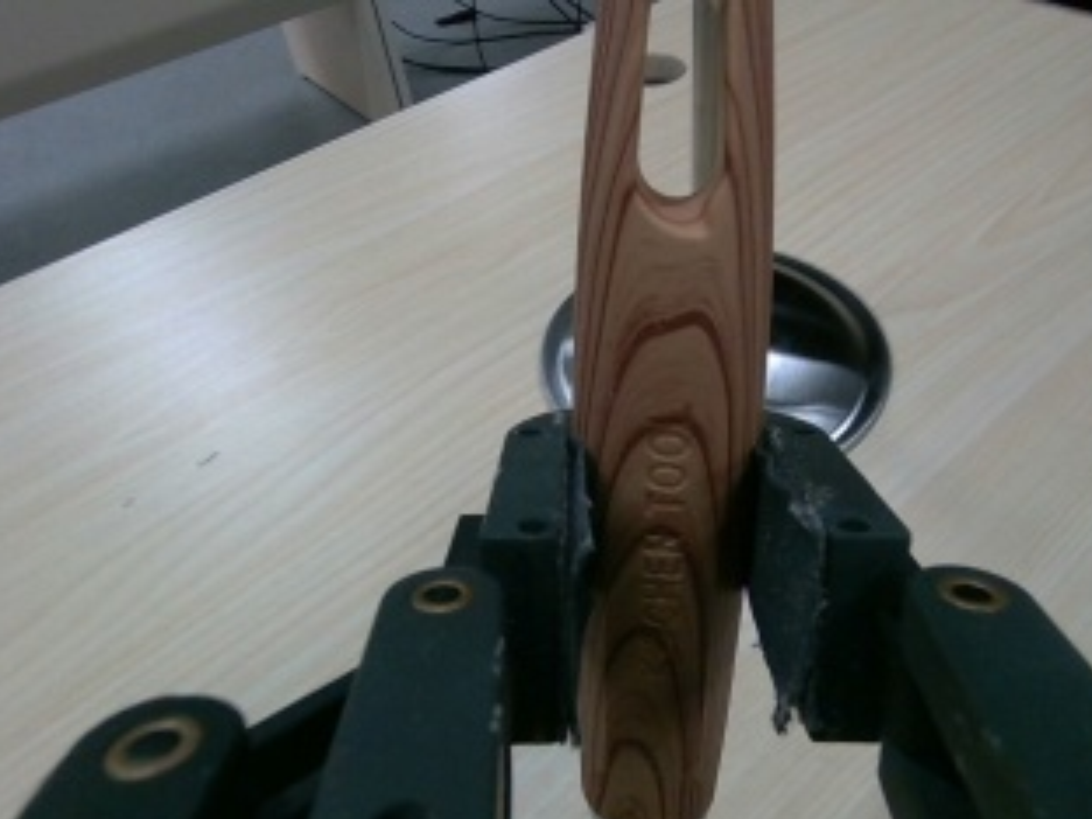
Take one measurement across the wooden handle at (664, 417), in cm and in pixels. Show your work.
Actual span ≈ 2.3 cm
Edge pixels: (575, 415), (761, 421)
Span in pixels = √((761 − 575)² + (421 − 415)²) = 186 px
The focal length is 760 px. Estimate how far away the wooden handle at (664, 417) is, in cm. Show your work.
Distance from the camera = focal length × actual span ÷ span in pixels = 760 × 2.3 ÷ 186 = 9.4 cm
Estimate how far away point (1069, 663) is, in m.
0.06
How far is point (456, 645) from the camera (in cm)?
6.4
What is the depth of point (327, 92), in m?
1.60
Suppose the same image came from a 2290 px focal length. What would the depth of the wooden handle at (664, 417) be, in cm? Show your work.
Distance from the camera = focal length × actual span ÷ span in pixels = 2290 × 2.3 ÷ 186 = 28.3 cm
